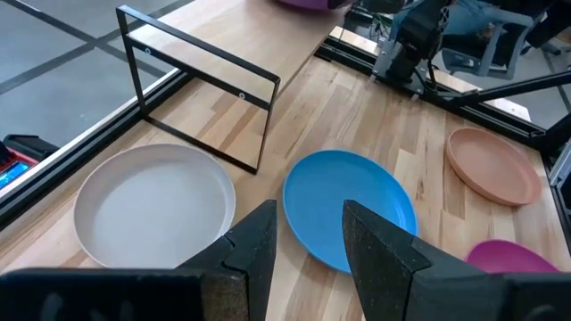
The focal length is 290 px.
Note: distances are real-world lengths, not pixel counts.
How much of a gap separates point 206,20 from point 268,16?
0.10 m

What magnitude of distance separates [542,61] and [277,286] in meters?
4.42

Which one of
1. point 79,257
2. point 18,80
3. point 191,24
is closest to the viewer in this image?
point 79,257

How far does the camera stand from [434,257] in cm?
6.4

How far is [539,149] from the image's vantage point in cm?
65.7

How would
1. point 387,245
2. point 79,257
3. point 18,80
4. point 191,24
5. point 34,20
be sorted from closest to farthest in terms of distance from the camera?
point 387,245, point 79,257, point 191,24, point 18,80, point 34,20

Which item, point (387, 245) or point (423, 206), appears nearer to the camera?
point (387, 245)

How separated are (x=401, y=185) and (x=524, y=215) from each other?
0.27m

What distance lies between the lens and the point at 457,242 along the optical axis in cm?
44.7

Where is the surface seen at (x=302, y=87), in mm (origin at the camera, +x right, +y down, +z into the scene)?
(31, -158, 608)

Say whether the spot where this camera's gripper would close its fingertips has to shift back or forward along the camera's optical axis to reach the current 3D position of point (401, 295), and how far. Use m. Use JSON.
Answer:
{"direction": "back", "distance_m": 0.046}

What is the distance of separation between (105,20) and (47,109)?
979mm

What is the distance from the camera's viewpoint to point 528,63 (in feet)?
10.43

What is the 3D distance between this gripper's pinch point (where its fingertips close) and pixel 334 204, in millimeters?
328

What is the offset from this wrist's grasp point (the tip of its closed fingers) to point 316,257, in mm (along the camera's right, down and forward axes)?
(26, 97, 247)

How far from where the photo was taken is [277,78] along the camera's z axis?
301 mm

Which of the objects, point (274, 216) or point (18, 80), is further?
point (18, 80)

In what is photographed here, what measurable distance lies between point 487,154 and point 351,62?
0.36m

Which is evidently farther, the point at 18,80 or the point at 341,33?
the point at 18,80

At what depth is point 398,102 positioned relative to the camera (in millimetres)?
655

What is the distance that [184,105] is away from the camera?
0.50 metres

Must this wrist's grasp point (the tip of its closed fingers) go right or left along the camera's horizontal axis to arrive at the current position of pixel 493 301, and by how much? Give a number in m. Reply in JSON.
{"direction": "right", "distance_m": 0.019}

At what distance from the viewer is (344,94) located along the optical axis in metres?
0.63

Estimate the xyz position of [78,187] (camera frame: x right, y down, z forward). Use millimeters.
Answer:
(-265, 32, 365)

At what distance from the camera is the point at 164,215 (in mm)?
368

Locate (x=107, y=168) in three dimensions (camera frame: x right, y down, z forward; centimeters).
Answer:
(-23.4, 0.7, 37.4)

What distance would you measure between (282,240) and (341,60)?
1.623ft
